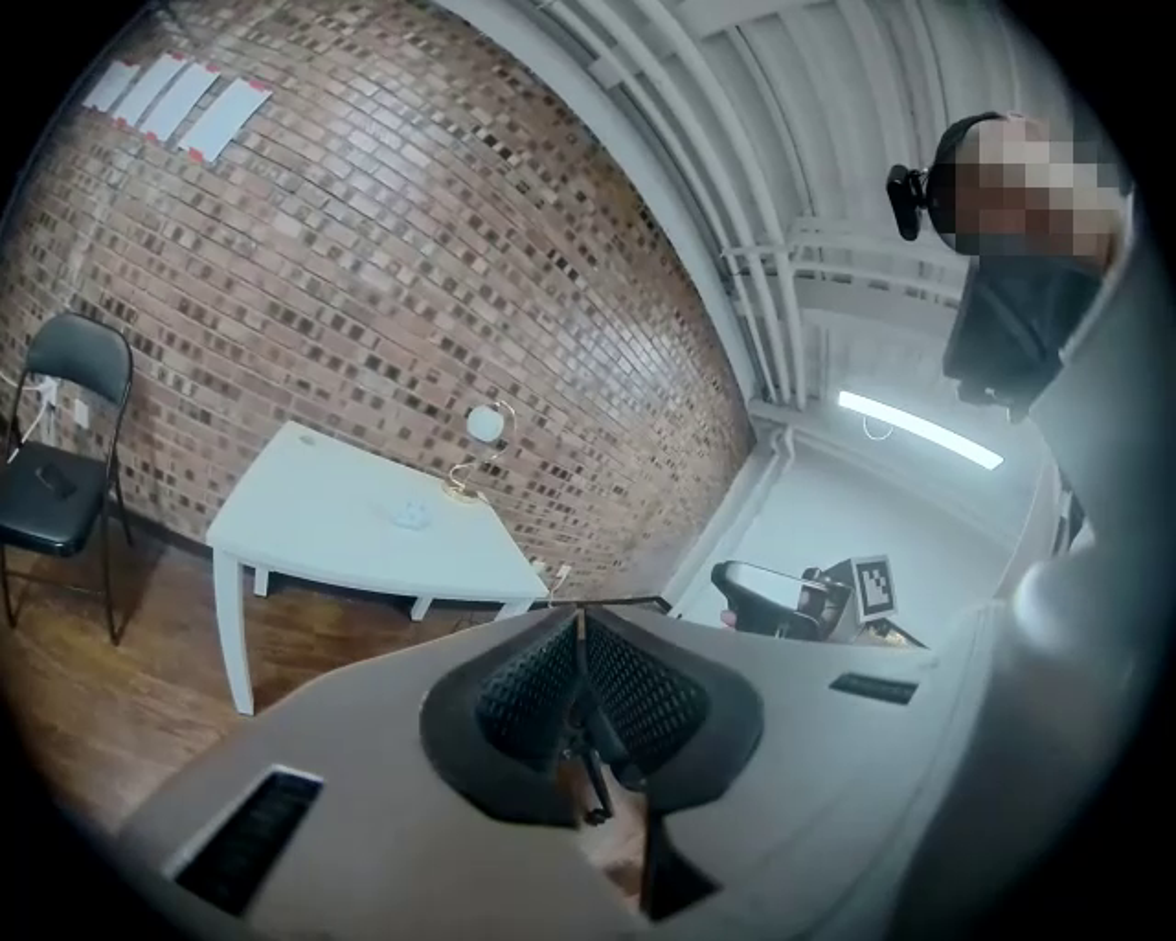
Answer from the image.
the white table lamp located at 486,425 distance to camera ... 972 millimetres
